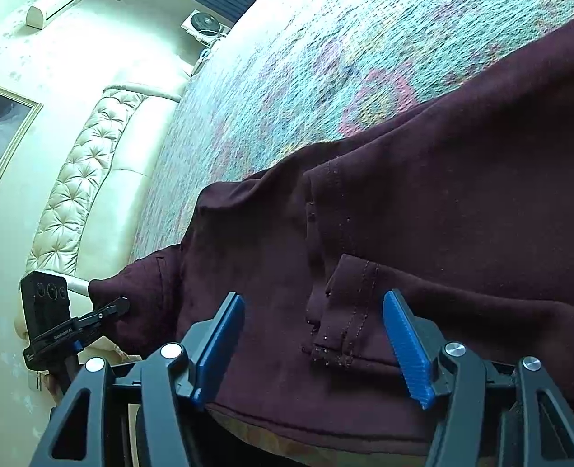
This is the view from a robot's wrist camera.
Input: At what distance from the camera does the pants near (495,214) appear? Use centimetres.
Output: The depth is 8.6 centimetres.
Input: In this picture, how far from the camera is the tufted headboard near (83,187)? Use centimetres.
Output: That's 123.0 centimetres.
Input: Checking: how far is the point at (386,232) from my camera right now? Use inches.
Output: Depth: 5.2 inches.
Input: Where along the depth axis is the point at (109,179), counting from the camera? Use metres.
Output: Looks like 1.301 metres.
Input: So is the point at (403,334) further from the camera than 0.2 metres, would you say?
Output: No.
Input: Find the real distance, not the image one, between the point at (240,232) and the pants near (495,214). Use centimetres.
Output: It comes to 19.9 centimetres.
